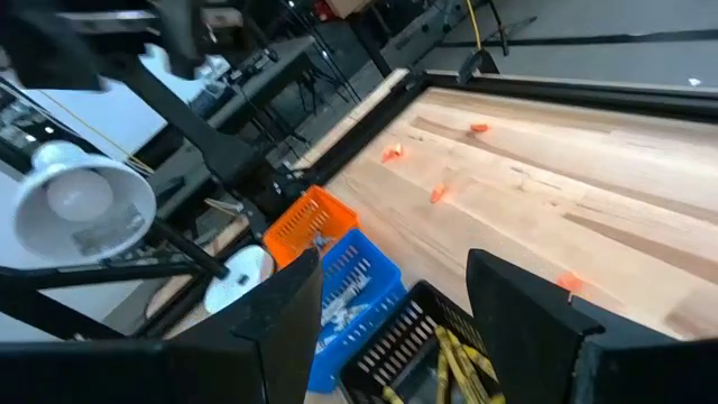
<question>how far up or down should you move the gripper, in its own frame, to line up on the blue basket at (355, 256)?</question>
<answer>down: 15.7 cm</answer>
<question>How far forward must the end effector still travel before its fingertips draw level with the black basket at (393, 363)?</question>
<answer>15.6 cm</answer>
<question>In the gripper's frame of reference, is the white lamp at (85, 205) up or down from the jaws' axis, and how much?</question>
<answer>down: 9.3 cm</answer>
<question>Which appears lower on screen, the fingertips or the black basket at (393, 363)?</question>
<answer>the black basket at (393, 363)</answer>
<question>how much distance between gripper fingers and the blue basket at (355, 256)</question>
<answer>32.7 cm</answer>
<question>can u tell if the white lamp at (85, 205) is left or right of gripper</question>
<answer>left</answer>
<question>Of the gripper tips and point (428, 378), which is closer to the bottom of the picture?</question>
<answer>point (428, 378)</answer>
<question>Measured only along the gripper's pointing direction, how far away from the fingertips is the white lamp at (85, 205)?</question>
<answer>28.7 cm</answer>
